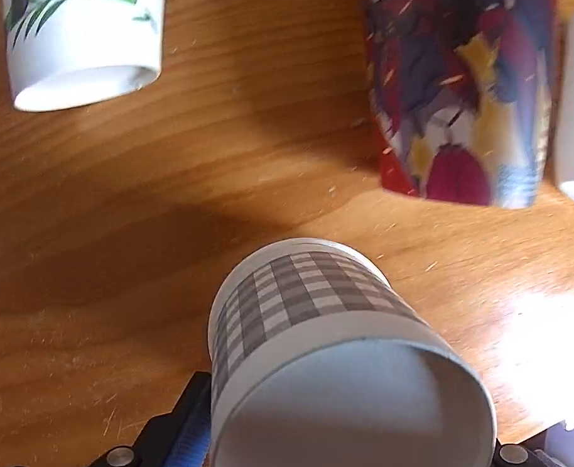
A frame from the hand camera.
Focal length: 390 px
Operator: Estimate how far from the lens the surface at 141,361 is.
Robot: About 15.0 centimeters
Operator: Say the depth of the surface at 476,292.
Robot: About 16.2 centimeters
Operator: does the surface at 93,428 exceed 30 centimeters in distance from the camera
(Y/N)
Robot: N
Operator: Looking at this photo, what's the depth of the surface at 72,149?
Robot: About 14.1 centimeters
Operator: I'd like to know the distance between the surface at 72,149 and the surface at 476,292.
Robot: About 18.9 centimeters
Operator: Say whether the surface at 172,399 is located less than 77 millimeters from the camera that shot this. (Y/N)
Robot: N
